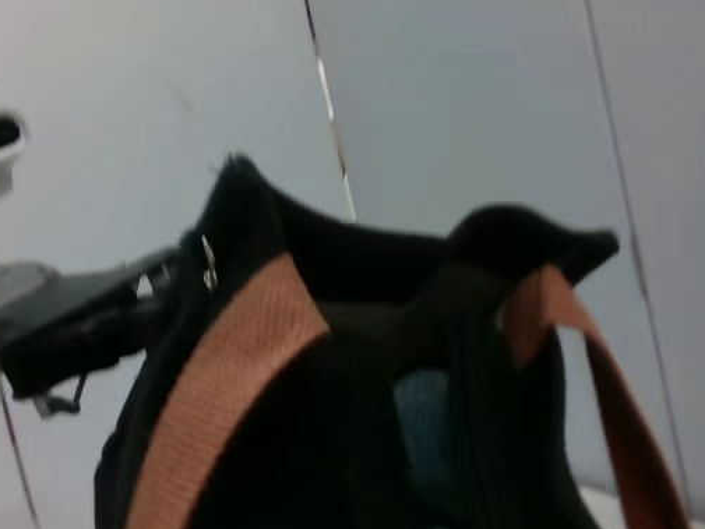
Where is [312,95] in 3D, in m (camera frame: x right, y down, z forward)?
(-0.044, -0.182, 0.912)

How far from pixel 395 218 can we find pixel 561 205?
0.224 m

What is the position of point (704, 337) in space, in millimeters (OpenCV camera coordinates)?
(245, 51, 595)

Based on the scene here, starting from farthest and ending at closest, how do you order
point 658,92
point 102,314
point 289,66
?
point 289,66
point 658,92
point 102,314

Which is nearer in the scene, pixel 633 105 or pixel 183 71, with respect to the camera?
pixel 633 105

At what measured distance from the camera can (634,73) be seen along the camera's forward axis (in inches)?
23.12

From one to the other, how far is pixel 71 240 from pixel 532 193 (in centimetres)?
43.9

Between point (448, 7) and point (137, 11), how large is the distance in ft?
1.042

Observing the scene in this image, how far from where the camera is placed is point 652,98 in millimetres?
579

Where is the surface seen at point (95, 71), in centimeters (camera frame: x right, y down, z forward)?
(-24.9, -18.7, 82.5)

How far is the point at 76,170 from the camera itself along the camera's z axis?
82.0 centimetres

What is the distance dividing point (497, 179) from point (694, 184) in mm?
186

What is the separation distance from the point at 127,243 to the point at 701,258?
53.0 cm

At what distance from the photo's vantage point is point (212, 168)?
87.3cm

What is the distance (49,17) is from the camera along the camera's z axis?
80.9cm

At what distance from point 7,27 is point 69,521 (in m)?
0.475

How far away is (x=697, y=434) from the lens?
622mm

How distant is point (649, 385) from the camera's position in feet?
2.111

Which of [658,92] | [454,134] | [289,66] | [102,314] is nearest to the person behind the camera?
[102,314]

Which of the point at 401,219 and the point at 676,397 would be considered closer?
the point at 676,397

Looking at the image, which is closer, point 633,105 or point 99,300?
point 99,300

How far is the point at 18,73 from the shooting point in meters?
0.798

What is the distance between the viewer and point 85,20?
0.821 metres
